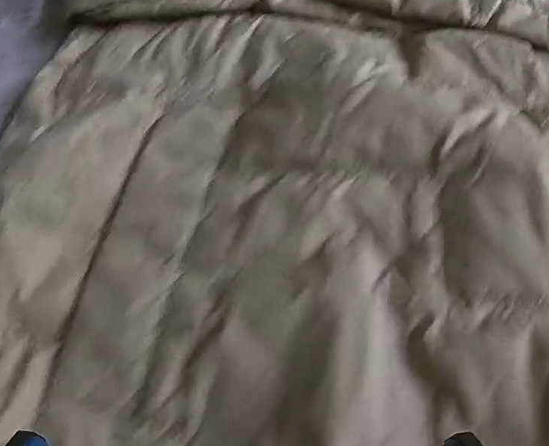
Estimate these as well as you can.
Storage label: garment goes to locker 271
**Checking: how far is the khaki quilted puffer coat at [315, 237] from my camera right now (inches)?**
7.0 inches

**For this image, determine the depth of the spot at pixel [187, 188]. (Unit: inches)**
7.8 inches

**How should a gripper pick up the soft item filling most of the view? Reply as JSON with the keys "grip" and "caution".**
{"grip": "pinch a fold of the fabric gently", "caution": "avoid snagging or tearing the material"}

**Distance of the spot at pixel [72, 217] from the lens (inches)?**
7.4 inches

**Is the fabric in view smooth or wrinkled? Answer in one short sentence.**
The fabric is wrinkled.

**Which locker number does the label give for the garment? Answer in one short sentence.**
The garment goes to locker 271.

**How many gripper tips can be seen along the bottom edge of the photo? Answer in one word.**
Two

